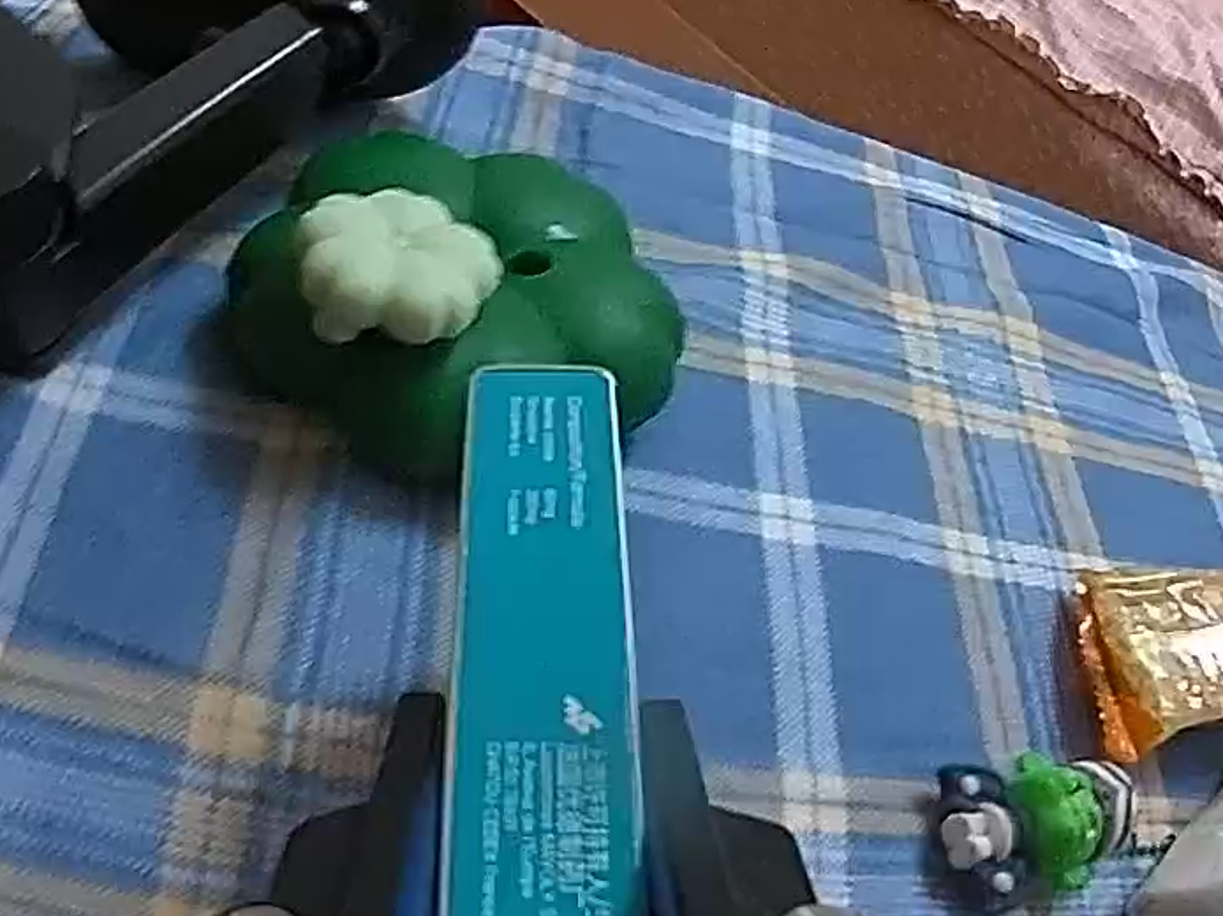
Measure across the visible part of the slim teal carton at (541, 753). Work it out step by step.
Physical size ~ 1.8 cm
Endpoints: (448, 753), (642, 753)
Apparent size = 642 - 448 = 194 px
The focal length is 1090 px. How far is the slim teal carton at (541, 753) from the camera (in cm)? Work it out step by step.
Distance = focal length * physical size / apparent size = 1090 * 1.8 / 194 = 10.1 cm
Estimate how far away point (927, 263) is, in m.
0.313
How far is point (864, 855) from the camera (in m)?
0.183
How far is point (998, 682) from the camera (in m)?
0.216
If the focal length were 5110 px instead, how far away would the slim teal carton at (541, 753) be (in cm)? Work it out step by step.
Distance = focal length * physical size / apparent size = 5110 * 1.8 / 194 = 47.4 cm
